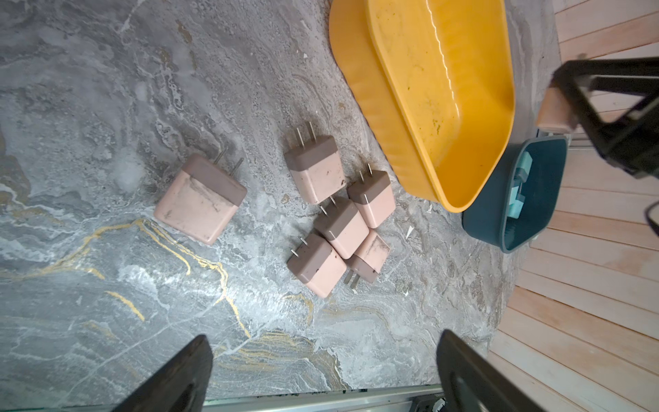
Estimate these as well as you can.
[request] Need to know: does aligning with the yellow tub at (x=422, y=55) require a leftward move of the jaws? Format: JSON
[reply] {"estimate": false}
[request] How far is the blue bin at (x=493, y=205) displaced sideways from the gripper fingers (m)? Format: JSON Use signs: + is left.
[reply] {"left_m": -0.248}
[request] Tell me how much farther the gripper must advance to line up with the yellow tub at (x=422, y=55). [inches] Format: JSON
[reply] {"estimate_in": 9.6}
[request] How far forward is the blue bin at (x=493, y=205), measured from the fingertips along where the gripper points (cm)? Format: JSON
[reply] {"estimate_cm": 24.2}
